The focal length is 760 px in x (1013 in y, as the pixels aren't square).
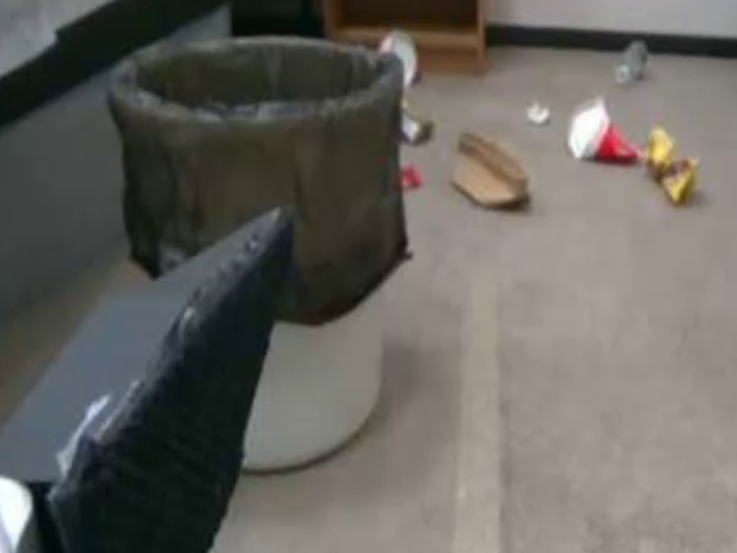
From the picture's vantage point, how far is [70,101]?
100.6 centimetres

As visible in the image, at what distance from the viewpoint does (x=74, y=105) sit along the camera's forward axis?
101.7 cm

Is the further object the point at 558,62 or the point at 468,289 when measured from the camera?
the point at 558,62

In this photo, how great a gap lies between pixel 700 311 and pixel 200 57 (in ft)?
2.031

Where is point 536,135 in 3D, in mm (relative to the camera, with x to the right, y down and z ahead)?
(333, -209, 1454)

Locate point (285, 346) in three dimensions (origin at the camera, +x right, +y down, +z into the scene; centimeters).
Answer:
(-6.5, 4.3, 65.4)

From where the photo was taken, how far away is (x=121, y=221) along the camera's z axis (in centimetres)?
114.1

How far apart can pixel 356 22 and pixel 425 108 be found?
1.415 ft

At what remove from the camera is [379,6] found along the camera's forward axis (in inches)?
75.90

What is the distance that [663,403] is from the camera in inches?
29.51

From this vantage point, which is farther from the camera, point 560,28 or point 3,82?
point 560,28

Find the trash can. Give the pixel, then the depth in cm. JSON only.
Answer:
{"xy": [298, 166], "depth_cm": 59.9}

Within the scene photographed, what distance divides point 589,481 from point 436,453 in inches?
5.64

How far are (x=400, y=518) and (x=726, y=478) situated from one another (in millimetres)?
298

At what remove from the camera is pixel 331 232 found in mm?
631

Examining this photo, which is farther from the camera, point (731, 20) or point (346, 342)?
point (731, 20)

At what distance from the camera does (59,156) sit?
1.004m

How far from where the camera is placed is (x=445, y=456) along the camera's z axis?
0.710 m
